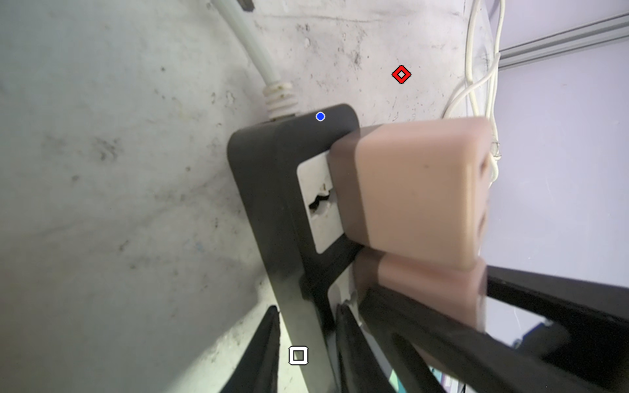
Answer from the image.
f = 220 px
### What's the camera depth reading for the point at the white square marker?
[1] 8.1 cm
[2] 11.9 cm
2

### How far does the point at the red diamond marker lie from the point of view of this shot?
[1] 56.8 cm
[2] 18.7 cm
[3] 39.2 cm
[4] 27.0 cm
2

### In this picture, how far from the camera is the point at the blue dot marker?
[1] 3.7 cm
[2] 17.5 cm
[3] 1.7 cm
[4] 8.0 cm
4

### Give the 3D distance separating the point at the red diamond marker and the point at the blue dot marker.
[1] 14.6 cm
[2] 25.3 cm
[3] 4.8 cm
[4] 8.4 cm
1

